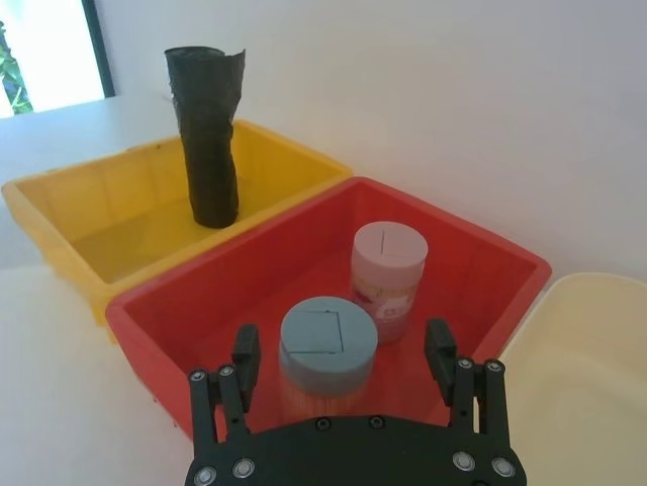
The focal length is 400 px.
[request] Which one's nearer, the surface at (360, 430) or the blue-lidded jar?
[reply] surface at (360, 430)
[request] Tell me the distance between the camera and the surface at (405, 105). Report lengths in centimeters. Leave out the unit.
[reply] 38.8
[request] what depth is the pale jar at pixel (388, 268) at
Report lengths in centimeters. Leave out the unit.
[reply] 25.3
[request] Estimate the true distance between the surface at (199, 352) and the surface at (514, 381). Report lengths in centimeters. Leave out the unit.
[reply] 22.5
